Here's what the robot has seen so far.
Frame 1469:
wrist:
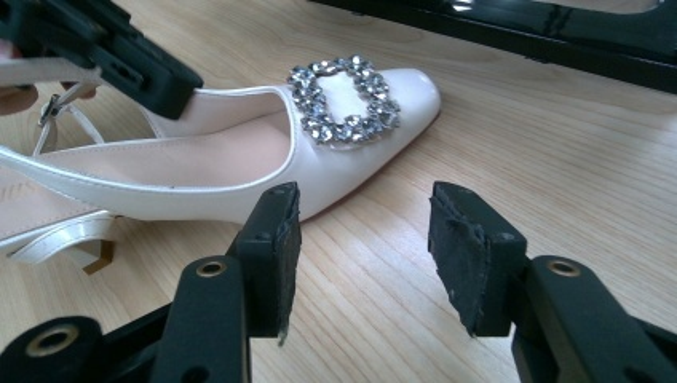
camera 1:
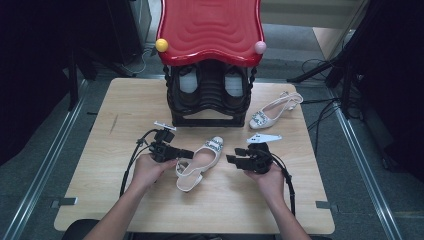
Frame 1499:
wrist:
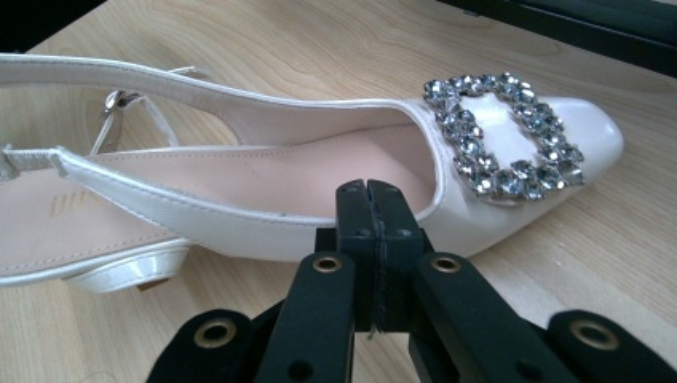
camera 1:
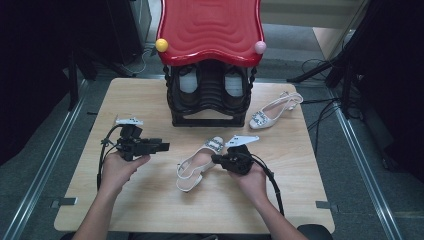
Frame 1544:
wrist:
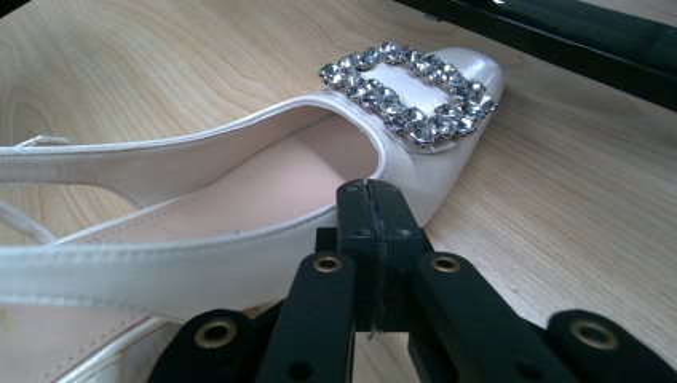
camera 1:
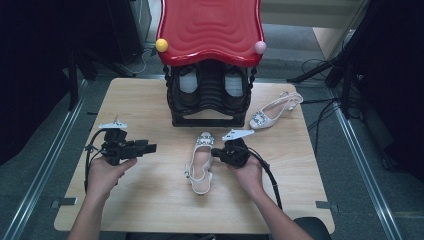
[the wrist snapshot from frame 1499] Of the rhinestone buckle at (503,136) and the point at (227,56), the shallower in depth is the rhinestone buckle at (503,136).
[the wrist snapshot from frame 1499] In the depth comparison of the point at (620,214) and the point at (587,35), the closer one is the point at (620,214).
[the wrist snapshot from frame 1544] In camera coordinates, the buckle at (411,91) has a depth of 5 in.
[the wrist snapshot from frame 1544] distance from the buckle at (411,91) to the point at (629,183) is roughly 3 in
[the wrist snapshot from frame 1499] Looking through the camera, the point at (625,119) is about 6 in away.
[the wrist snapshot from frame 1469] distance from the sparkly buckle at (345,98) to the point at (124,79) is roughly 4 in
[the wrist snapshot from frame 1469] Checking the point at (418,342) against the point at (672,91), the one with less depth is the point at (418,342).
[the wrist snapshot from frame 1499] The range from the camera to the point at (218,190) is 6 in.
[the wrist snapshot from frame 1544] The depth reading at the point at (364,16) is 8 in.
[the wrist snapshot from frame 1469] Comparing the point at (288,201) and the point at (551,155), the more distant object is the point at (551,155).
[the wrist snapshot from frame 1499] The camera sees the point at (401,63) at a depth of 8 in.
